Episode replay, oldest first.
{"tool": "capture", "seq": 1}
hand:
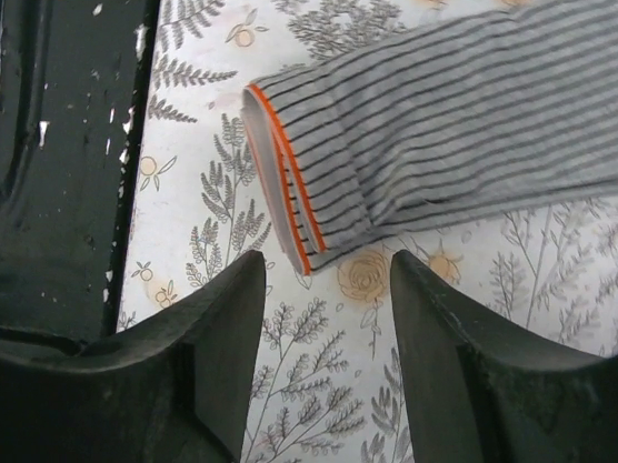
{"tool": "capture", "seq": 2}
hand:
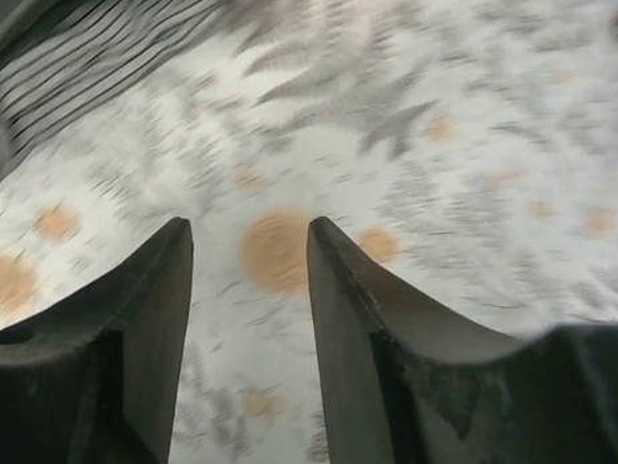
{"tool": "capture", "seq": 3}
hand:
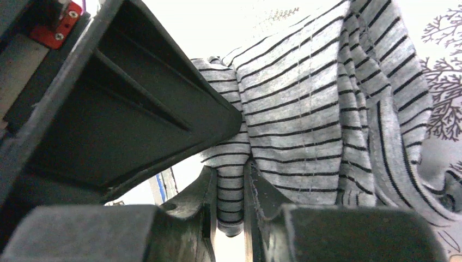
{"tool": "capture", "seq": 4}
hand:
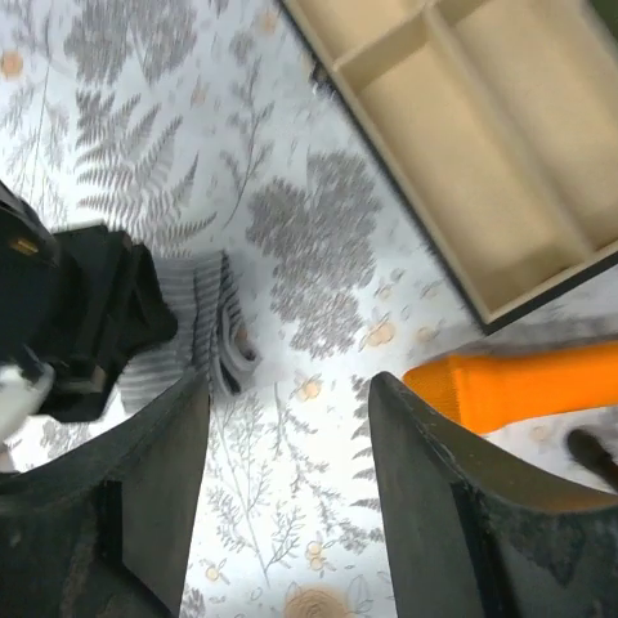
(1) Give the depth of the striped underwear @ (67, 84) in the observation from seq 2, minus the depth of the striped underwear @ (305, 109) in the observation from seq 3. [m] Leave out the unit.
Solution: 0.201
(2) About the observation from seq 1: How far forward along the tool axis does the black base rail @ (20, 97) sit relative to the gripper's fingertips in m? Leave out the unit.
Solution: 0.089
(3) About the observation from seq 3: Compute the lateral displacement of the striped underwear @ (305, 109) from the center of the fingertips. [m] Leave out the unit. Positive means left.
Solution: -0.034
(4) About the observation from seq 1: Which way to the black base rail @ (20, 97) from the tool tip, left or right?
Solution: left
